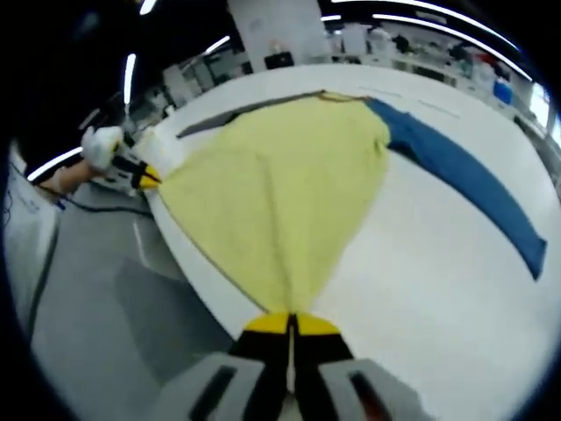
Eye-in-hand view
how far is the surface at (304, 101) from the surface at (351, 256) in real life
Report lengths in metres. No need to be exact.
0.39 meters.
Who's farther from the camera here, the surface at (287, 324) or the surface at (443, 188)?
The surface at (443, 188).
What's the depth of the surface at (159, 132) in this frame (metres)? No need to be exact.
0.77 meters.
